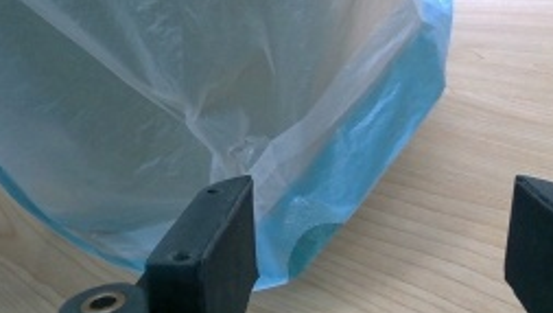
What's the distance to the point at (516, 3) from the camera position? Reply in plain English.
The camera is separated from the point at (516, 3) by 404 mm.
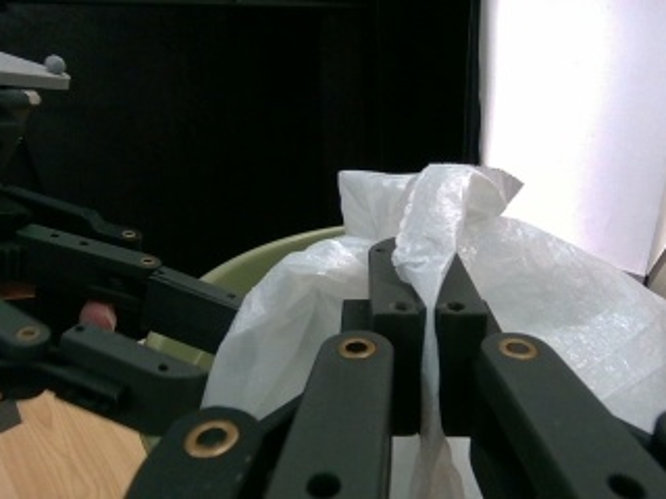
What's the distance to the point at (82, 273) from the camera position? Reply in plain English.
The camera is separated from the point at (82, 273) by 171 mm.
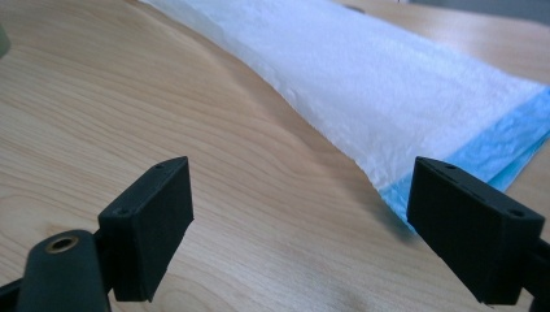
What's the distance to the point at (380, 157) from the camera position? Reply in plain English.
The camera is separated from the point at (380, 157) by 183 mm.
